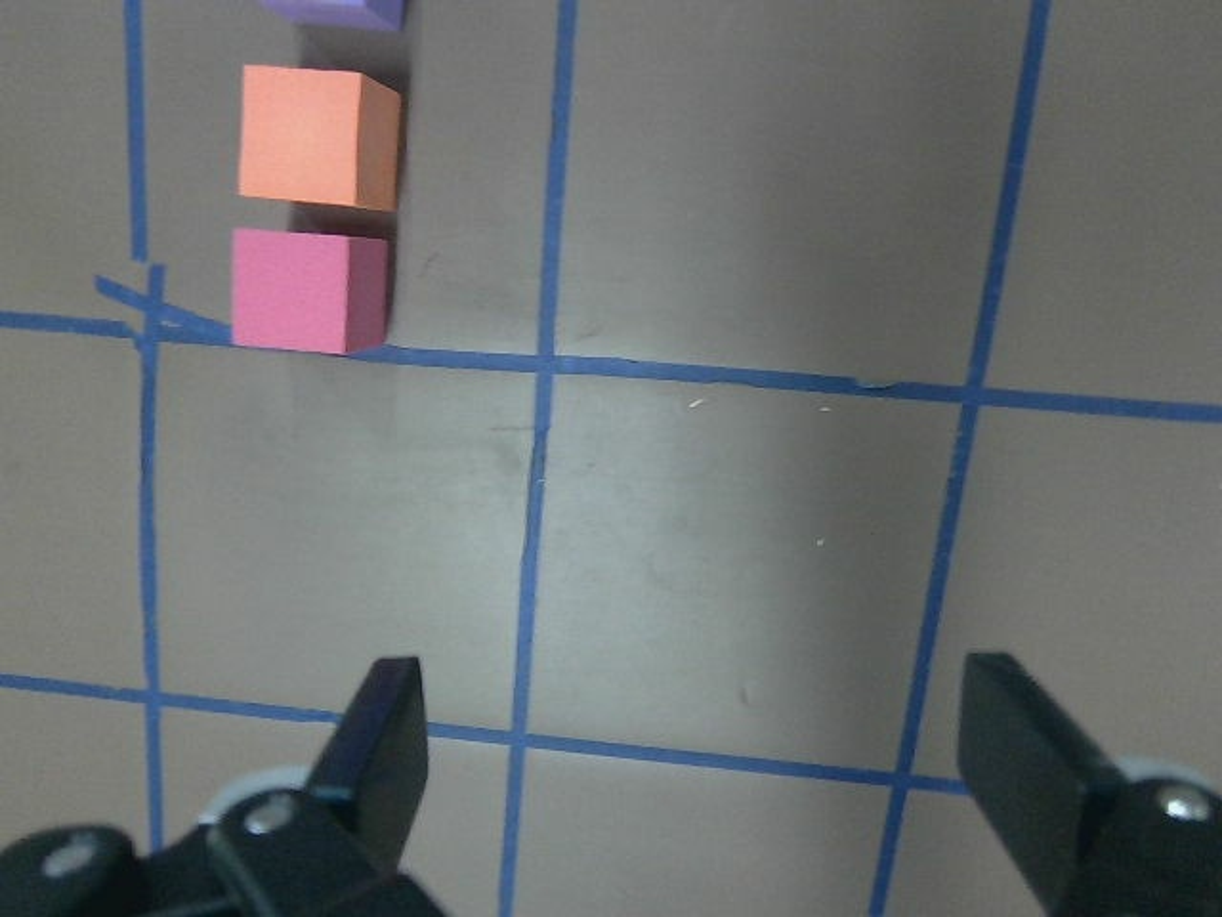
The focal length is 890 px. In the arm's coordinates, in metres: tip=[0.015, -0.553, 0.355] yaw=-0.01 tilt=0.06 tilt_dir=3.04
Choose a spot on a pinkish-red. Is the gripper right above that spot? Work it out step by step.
Pinkish-red: at (312, 291)
Going straight down, the gripper lands at: (696, 399)
Error right in the picture ≈ -0.193 m
Error up in the picture ≈ 0.065 m
Picture right, in the arm's axes = (cos(yaw), sin(yaw)) = (cos(-0.01), sin(-0.01)) = (1.000, -0.010)
Picture up, in the arm's axes = (-sin(yaw), cos(yaw)) = (0.010, 1.000)
Move = error right * picture right + error up * picture up = -0.193 * (1.000, -0.010) + 0.065 * (0.010, 1.000) = (-0.192, 0.067) m
Target = tip + move = (0.015, -0.553) + (-0.192, 0.067) = (-0.177, -0.486) m
Length of the move = sqrt((-0.192)^2 + 0.067^2) = 0.203 m
Lined up (within 0.02 m)? 0.203 >= 0.02, so no
